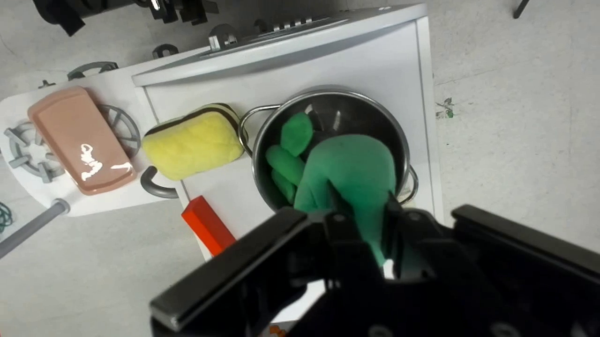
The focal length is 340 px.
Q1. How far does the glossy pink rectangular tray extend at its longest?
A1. around 228 mm

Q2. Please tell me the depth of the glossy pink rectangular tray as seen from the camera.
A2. I'd estimate 719 mm.

